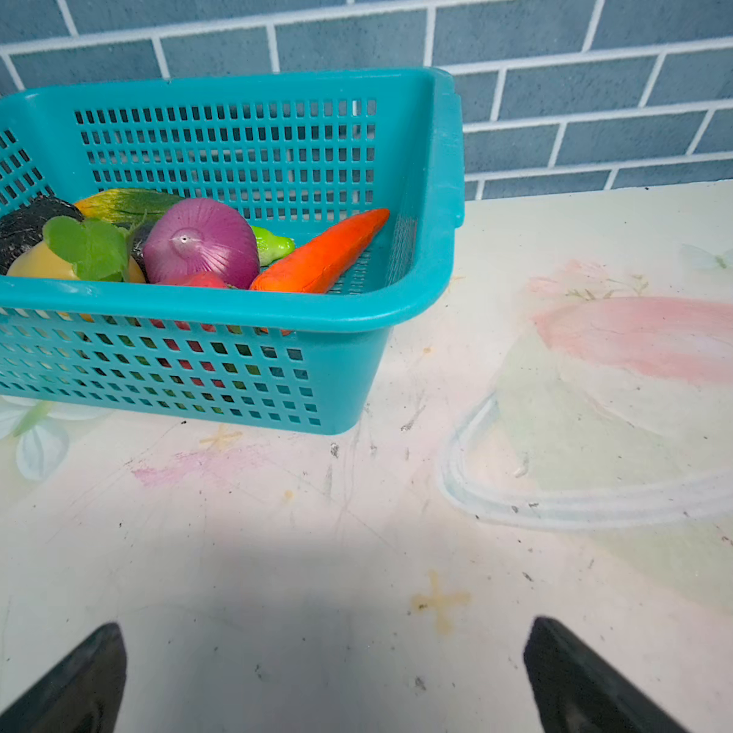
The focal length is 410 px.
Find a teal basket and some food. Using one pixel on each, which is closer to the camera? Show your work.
Teal basket: pixel (305, 148), depth ≈ 32.9 cm
Food: pixel (203, 237), depth ≈ 25.7 cm
Compare the depths: 25.7 < 32.9
Closer to the camera: food
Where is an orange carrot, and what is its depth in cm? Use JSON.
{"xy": [309, 270], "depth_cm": 27.1}
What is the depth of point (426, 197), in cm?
16.2
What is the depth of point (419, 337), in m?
0.271
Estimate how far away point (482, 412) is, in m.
0.229
